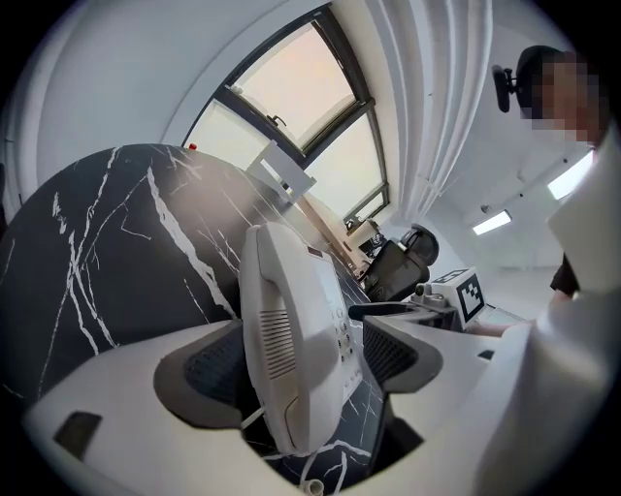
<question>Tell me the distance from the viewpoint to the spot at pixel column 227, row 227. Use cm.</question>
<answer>21.3</answer>
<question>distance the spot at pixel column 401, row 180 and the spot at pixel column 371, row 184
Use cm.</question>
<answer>47.2</answer>
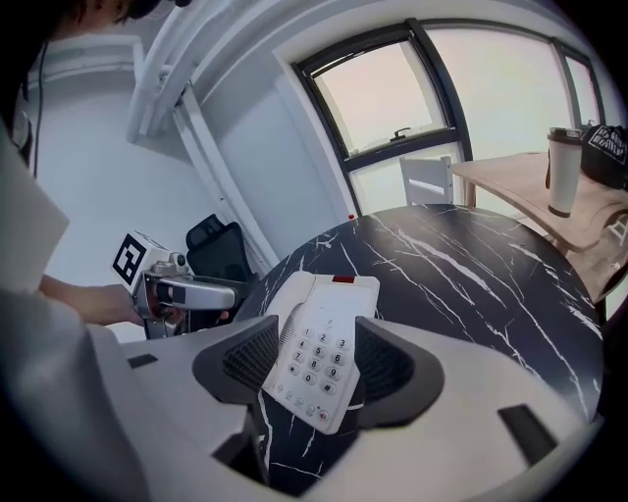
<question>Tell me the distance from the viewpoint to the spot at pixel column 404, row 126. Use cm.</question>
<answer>78.1</answer>
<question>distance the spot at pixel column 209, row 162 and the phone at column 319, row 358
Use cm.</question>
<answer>121.0</answer>
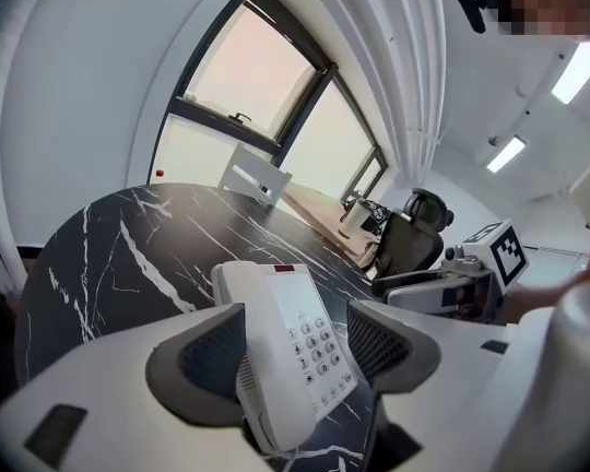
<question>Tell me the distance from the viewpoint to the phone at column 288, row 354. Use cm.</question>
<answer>14.0</answer>
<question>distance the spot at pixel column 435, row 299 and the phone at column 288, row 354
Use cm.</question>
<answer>15.1</answer>
